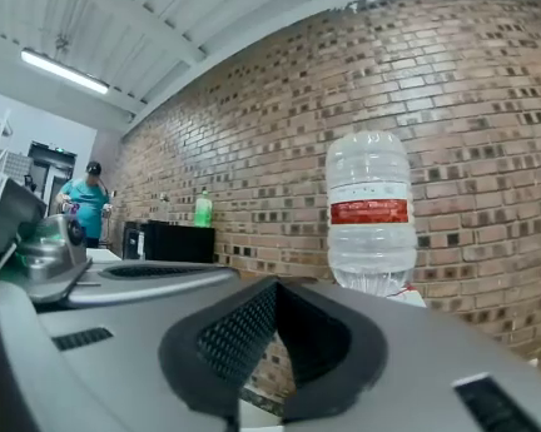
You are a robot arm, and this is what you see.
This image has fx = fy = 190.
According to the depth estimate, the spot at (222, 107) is 116 centimeters from the camera.
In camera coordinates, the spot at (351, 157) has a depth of 43 centimeters.
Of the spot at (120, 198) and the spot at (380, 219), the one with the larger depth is the spot at (120, 198).
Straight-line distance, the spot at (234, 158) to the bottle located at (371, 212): 85 centimeters.
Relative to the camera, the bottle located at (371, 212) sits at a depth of 40 centimeters.
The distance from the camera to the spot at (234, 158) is 105 centimeters.
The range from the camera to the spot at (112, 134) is 260 centimeters.
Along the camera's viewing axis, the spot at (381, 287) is 40 centimeters out.
